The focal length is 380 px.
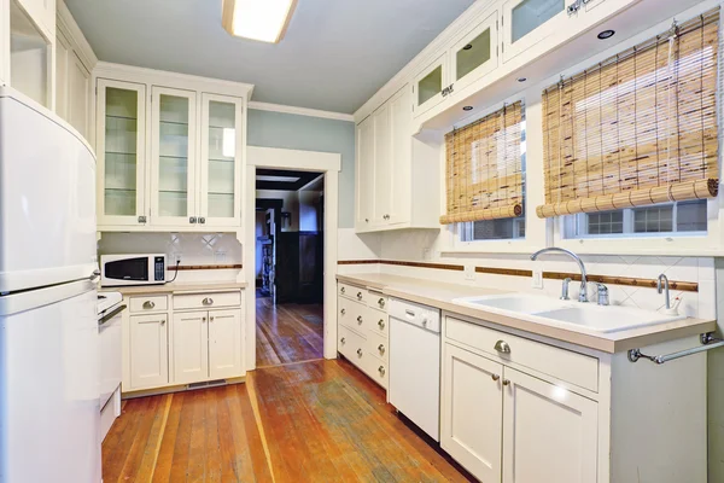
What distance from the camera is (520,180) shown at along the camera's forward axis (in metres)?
2.29

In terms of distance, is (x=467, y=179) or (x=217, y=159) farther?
(x=217, y=159)

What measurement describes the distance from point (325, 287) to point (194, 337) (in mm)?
1370

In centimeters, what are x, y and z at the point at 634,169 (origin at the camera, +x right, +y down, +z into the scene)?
(121, -32, 167)

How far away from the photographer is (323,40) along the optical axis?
2.56 metres

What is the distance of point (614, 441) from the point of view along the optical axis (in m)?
1.21

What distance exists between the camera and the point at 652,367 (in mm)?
1293

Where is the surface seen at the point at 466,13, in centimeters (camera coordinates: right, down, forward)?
(62, -134, 222)

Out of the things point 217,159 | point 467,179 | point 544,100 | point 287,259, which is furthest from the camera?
point 287,259

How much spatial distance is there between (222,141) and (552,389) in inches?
121

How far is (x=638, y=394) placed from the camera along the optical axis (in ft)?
4.16

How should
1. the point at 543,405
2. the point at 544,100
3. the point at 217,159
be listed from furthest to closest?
the point at 217,159, the point at 544,100, the point at 543,405

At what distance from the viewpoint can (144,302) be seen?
293 centimetres

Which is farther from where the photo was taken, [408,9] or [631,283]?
[408,9]

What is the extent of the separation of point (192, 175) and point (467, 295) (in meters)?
2.43

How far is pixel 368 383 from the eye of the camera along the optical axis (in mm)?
3199

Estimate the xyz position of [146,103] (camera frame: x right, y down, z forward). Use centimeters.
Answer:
(-176, -113, 306)

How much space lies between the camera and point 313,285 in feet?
25.9

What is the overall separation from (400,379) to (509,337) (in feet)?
3.49

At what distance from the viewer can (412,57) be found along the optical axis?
9.18 feet

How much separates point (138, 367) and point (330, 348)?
173 cm

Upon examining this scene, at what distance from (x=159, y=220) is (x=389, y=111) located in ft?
7.06
